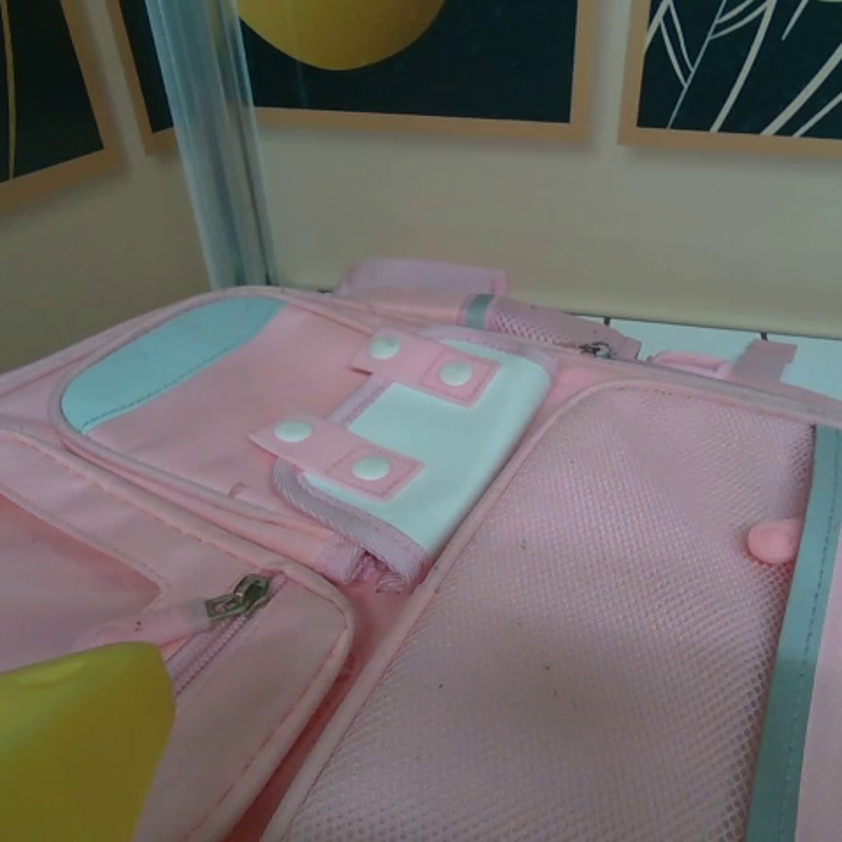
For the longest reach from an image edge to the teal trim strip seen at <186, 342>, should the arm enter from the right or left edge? Right
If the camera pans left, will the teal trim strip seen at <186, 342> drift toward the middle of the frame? Yes
